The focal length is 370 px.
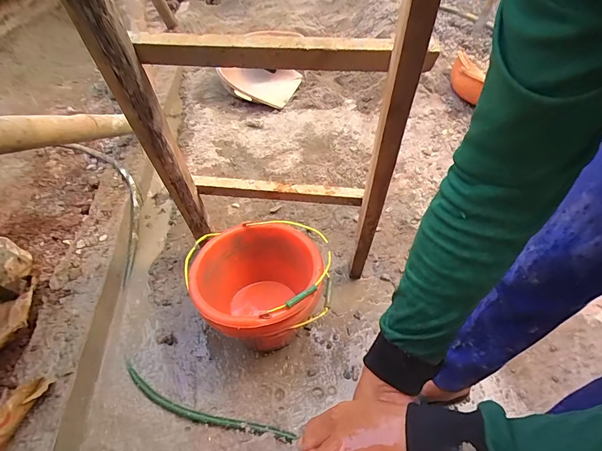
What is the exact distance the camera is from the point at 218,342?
980 millimetres

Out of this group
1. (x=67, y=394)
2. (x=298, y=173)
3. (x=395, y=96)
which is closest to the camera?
(x=395, y=96)

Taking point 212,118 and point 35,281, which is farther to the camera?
point 212,118

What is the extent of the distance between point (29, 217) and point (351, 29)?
2194 millimetres

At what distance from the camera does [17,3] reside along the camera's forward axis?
1687 millimetres

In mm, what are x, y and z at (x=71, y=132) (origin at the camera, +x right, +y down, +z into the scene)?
(-599, -244, 961)

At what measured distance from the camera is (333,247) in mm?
1233

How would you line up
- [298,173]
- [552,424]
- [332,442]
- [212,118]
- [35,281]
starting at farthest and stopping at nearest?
[212,118] > [298,173] > [35,281] > [332,442] > [552,424]

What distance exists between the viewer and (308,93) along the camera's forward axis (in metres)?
1.78

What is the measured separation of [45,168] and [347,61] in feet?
3.99

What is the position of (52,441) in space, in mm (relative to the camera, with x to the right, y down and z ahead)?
(-490, 427, 727)

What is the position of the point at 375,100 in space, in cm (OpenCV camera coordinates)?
(34.3, -57.5, 169.0)

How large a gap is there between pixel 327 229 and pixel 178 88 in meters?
1.11

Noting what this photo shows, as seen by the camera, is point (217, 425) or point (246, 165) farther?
point (246, 165)

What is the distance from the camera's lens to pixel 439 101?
1.65 metres

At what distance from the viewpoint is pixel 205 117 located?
5.499 ft

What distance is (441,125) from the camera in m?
1.58

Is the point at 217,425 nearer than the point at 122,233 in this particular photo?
Yes

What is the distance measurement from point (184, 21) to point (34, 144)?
2.12 m

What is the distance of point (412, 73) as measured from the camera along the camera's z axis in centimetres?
51.1

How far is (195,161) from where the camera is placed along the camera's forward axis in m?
1.48

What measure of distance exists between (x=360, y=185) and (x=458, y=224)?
45.02 inches

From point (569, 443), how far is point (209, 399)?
2.701ft
